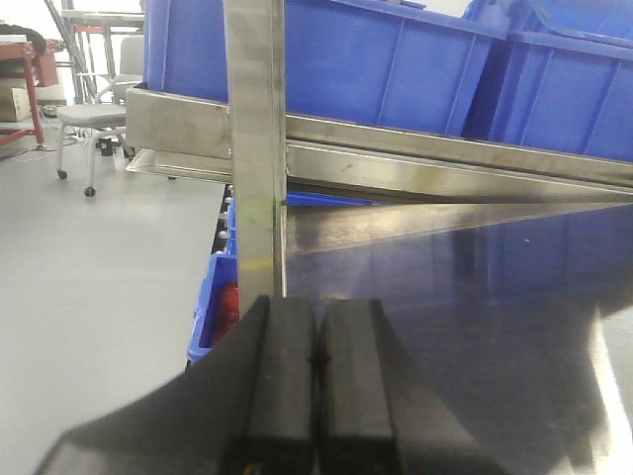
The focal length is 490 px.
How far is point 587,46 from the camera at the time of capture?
63.3cm

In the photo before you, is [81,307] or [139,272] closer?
[81,307]

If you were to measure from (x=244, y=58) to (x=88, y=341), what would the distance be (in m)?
1.34

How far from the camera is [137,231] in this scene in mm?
2346

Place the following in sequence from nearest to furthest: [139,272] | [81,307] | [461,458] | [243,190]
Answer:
[461,458] < [243,190] < [81,307] < [139,272]

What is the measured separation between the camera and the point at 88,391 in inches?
54.18

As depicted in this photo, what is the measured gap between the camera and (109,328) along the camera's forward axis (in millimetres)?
1640

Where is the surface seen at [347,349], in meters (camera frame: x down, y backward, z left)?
(0.025, -0.092, -0.008)

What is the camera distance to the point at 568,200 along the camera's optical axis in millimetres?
654

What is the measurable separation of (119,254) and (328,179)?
1748 mm

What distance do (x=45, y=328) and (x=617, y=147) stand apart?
1.66 metres

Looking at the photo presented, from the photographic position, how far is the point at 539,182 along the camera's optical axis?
0.64 metres

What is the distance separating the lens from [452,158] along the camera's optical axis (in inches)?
25.76

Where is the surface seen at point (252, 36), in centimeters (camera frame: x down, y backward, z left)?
(-19.2, -52.5, 5.4)

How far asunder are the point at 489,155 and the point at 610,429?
0.43m

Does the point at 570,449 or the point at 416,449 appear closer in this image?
the point at 416,449

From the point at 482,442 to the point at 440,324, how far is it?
0.10m

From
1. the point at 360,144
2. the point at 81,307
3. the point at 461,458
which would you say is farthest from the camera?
the point at 81,307

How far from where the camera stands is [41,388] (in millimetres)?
1375

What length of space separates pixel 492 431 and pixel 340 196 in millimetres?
379

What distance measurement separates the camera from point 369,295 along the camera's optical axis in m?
0.39

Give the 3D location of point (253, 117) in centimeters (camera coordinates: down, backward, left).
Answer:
(-11.2, -55.6, 5.7)

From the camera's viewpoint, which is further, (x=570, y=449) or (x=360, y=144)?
(x=360, y=144)
